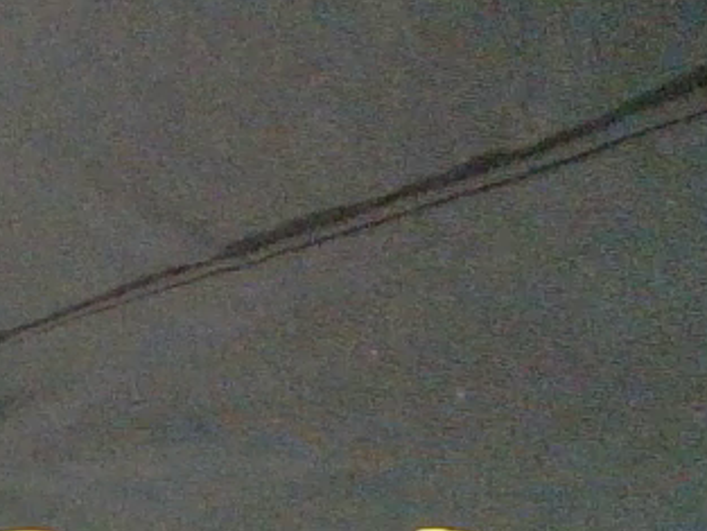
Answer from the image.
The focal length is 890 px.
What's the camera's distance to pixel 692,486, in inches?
That's 7 in.
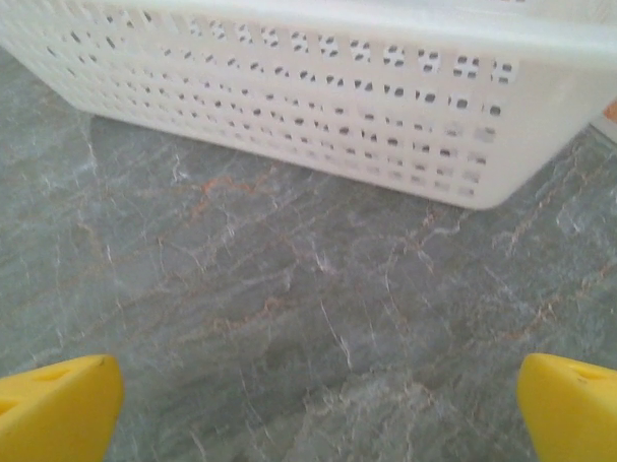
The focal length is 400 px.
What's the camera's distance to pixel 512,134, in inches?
That's 5 in.
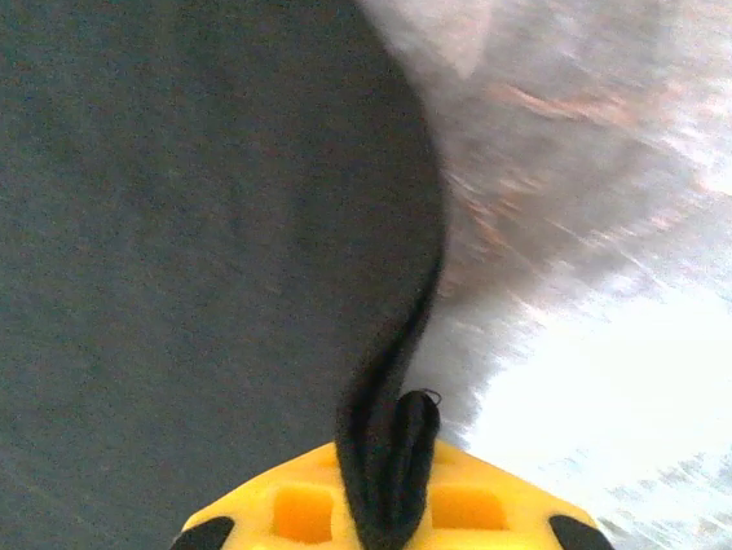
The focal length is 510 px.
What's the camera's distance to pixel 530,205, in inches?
That's 4 in.
